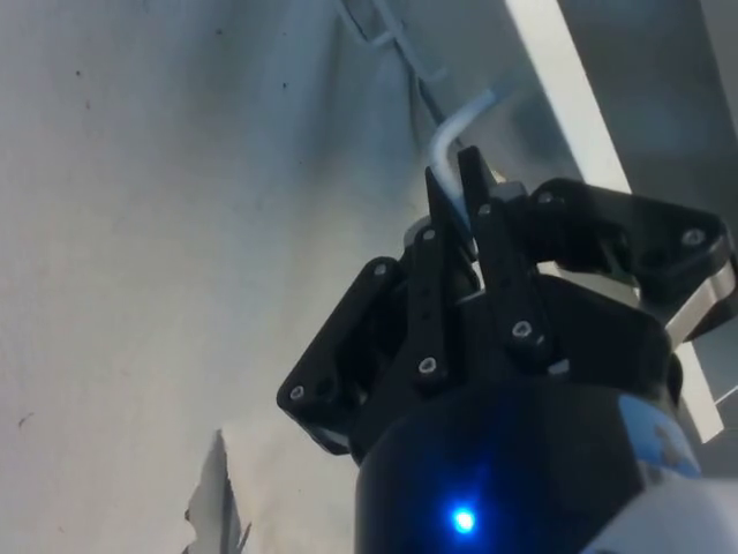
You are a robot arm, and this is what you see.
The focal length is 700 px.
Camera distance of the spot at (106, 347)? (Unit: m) 0.533
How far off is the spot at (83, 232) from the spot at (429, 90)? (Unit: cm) 26.0
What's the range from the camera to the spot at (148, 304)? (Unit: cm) 52.7
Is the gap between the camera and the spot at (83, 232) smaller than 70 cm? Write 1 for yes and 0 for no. 1
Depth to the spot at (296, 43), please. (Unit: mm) 467
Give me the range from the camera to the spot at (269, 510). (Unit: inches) 26.8
